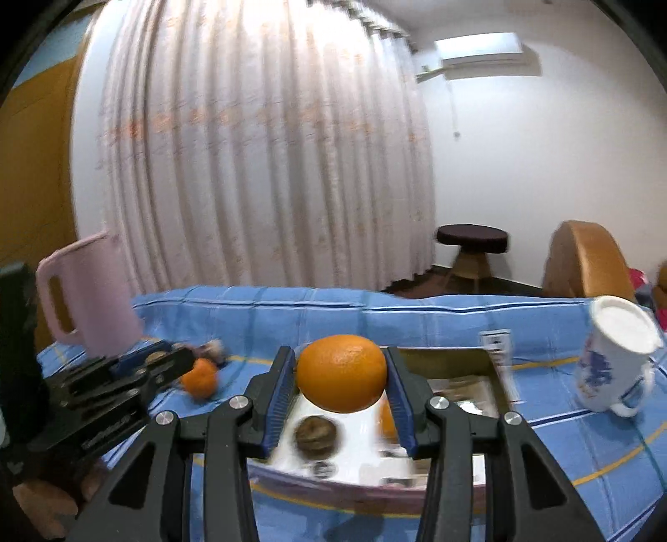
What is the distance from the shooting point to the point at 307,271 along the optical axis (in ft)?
4.745

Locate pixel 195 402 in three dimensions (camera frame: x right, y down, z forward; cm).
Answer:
(-16.1, 13.2, 24.0)

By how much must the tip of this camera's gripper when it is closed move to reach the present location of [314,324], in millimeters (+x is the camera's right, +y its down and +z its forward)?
(-27, 9, 180)

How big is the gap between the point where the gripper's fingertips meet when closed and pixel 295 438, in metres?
0.106

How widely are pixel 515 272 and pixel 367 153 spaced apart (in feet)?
5.528

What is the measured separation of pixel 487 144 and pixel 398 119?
0.833 metres

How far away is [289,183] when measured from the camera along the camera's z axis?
1.225 meters

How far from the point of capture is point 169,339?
0.361 m

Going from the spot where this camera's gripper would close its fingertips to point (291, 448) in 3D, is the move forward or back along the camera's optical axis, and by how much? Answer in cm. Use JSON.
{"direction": "forward", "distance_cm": 6.0}

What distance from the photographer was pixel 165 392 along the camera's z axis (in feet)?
0.831

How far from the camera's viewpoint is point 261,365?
305 millimetres

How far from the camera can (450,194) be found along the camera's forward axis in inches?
84.11

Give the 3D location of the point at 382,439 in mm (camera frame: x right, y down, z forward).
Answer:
(40, 132, 192)

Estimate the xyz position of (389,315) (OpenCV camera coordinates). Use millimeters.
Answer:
(61, 33, 289)

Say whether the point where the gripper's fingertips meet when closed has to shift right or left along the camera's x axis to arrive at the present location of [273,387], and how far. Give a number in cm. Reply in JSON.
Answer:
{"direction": "left", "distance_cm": 2.3}

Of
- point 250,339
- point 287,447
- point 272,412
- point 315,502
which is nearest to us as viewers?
point 272,412

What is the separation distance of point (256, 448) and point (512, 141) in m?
2.474

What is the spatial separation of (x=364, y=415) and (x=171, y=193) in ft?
3.406

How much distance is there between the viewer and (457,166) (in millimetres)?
1982

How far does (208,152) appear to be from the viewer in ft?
2.909

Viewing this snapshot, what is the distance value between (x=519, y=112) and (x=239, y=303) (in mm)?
2468

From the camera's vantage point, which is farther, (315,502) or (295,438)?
(295,438)

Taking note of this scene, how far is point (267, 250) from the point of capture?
4.050 feet

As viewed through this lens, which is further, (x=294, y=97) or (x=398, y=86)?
(x=398, y=86)

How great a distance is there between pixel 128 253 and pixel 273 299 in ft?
2.617

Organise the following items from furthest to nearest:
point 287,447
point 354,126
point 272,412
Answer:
point 354,126 → point 287,447 → point 272,412

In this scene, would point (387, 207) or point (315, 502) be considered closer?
point (315, 502)
